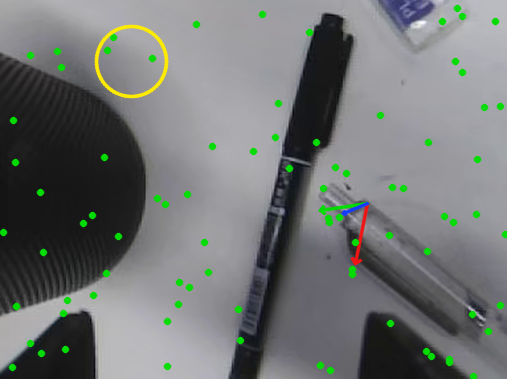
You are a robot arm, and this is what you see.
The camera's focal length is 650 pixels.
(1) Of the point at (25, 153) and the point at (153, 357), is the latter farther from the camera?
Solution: yes
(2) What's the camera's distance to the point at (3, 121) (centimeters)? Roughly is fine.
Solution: 13
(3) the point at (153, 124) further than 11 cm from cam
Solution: yes
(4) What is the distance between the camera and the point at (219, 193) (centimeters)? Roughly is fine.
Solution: 23
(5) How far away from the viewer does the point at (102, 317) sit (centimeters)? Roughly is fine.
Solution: 23
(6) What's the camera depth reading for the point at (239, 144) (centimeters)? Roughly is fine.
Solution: 23
